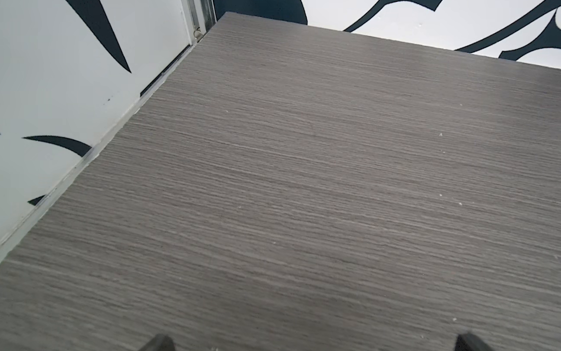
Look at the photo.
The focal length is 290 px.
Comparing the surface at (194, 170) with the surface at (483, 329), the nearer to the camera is the surface at (483, 329).
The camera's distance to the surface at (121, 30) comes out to 337 mm.
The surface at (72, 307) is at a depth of 167 mm.
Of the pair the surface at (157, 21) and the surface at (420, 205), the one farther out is the surface at (157, 21).
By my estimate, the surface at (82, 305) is 167 mm from the camera.
